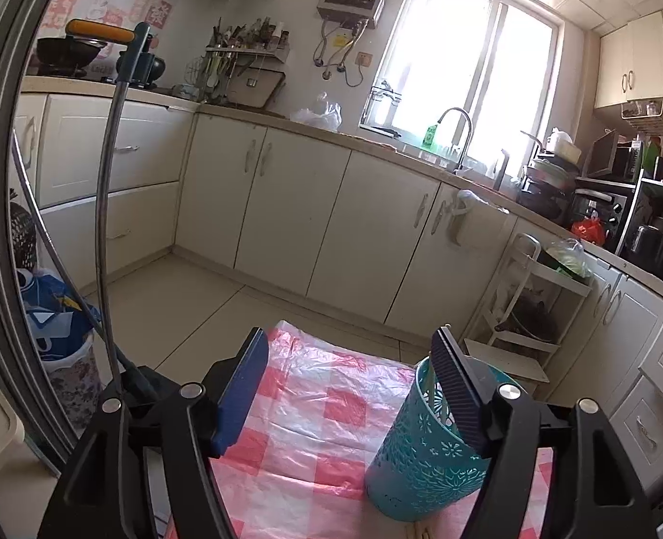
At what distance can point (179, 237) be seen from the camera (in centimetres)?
136.8

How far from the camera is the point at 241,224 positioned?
1283mm

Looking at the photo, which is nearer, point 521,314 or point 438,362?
point 438,362

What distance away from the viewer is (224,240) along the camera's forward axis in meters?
1.33

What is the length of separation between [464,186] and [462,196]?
0.09 metres

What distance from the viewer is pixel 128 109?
738mm

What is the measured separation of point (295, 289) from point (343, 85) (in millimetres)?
1183

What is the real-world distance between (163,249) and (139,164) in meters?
0.50

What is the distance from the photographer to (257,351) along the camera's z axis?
0.357 feet

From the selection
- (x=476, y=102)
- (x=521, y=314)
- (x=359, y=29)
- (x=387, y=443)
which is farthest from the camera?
(x=476, y=102)

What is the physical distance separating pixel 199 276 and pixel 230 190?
44.0 cm

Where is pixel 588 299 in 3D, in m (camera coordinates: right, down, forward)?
(1.043, 0.139, 0.860)

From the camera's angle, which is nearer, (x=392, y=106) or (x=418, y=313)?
(x=418, y=313)

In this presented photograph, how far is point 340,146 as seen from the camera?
1.10m

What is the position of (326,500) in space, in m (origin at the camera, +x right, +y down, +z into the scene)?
(-0.009, 0.235, 0.233)

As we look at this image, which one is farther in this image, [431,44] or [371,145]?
[431,44]

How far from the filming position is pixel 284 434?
299 mm

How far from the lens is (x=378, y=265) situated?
1.23 m

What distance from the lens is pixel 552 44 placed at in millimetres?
1130

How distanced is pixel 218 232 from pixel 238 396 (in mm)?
1348

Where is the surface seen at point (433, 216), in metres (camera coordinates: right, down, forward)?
(0.405, -0.208, 1.119)

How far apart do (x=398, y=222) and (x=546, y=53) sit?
5.688 ft

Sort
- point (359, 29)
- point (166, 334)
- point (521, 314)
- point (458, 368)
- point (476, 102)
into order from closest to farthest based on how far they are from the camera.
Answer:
point (458, 368) → point (166, 334) → point (521, 314) → point (359, 29) → point (476, 102)
